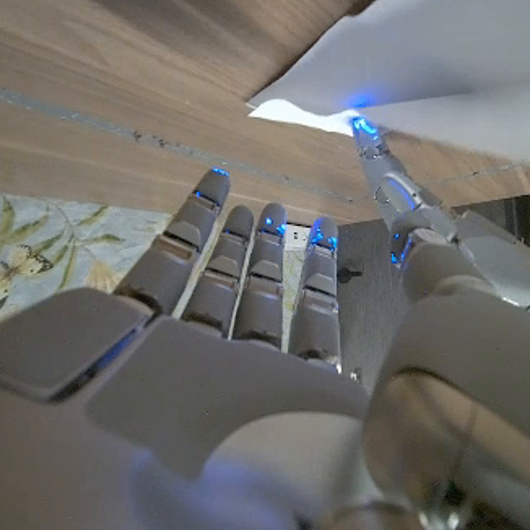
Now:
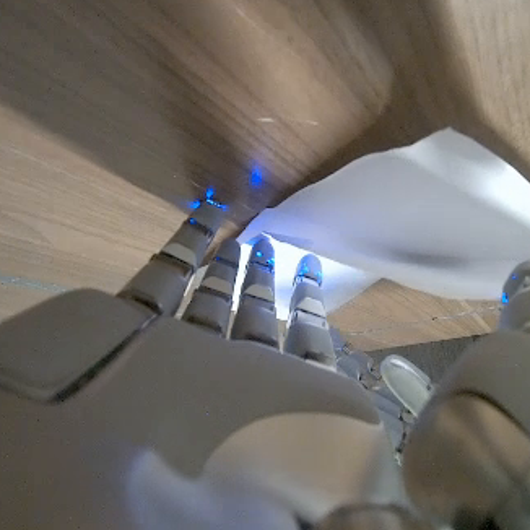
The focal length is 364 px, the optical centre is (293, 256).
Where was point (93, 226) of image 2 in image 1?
[148, 42]
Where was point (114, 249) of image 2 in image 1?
[167, 74]
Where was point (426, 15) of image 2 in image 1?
out of view
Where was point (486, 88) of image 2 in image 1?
out of view
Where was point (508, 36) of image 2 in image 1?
out of view
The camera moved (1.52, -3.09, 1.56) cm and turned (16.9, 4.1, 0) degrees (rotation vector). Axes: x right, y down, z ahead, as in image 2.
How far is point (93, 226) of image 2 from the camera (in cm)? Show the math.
Match in image 1: (148, 42)
Lens distortion: small, but non-square pixels can throw off triangulation
Depth by eye ~ 19.8 cm
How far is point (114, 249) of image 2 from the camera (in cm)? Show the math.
Match in image 1: (167, 74)
Lens distortion: small, but non-square pixels can throw off triangulation
Depth by eye ~ 22.4 cm
